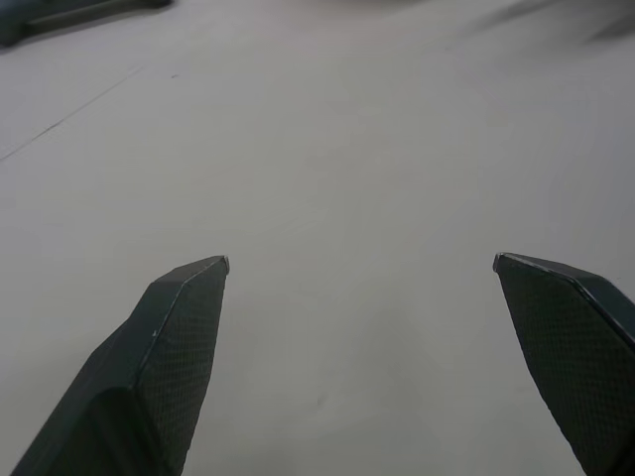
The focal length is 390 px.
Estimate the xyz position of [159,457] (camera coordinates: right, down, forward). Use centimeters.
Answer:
(-2.5, 3.5, 6.1)

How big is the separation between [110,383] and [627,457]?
0.078 meters

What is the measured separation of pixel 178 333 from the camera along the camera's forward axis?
68 mm

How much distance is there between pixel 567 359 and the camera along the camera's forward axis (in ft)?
0.239

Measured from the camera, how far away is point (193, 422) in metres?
0.074

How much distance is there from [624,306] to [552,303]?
0.044 feet

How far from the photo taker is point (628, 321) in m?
0.061

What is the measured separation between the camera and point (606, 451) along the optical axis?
6.4cm

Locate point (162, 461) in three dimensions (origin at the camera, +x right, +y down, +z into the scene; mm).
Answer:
(-25, 36, 62)

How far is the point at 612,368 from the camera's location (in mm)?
62

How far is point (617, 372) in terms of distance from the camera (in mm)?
61

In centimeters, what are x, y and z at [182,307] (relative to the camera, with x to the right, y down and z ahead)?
(-2.5, 1.2, 7.1)

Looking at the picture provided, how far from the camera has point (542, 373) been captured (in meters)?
0.081

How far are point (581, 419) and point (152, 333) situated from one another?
76 mm

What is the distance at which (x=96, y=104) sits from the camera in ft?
1.021
